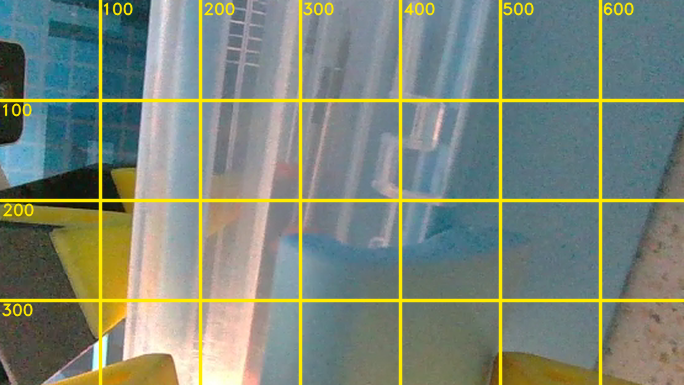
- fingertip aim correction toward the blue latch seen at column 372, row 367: right by 0.2 inches and up by 0.7 inches
